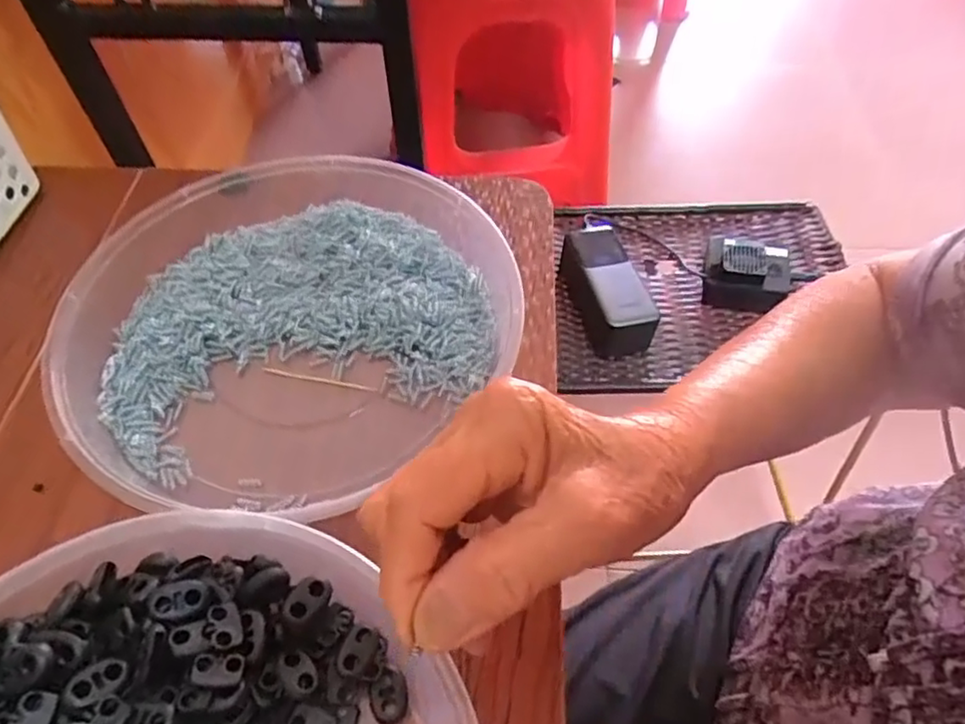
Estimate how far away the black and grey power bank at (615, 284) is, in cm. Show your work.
Opposite edges: (579, 229), (634, 354)
Actual size ≈ 13.8 cm
Apparent size = √((634 - 579)² + (354 - 229)²) = 137 px
Focal length ≈ 640 px
Depth = focal length × actual size / apparent size = 640 × 13.8 / 137 = 64.5 cm
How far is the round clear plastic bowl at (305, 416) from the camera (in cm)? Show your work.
Opposite edges: (46, 335), (524, 332)
Actual size ≈ 26.6 cm
Apparent size = √((524 - 46)² + (335 - 332)²) = 478 px
Depth = focal length × actual size / apparent size = 640 × 26.6 / 478 = 35.6 cm
